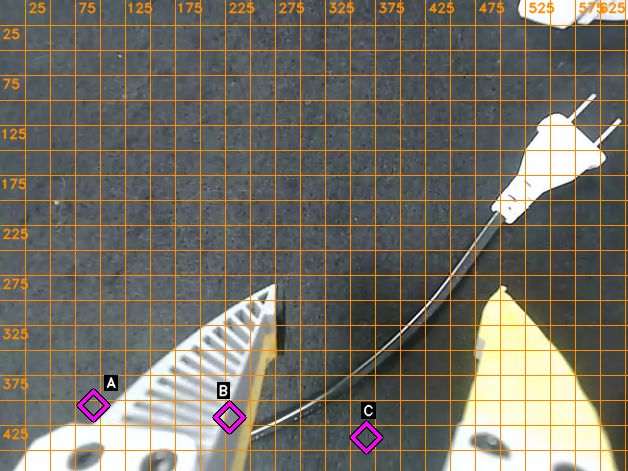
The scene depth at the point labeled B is 84 mm.
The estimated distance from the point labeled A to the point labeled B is 107 mm.
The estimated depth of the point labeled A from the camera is 165 mm.
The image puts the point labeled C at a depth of 159 mm.
